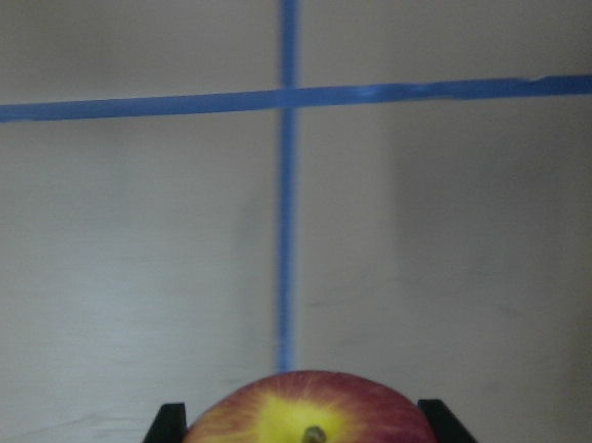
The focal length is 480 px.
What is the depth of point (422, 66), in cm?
25.8
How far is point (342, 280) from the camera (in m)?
0.29
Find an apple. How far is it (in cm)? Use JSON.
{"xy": [297, 432], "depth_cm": 13.5}
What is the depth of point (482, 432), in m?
0.30
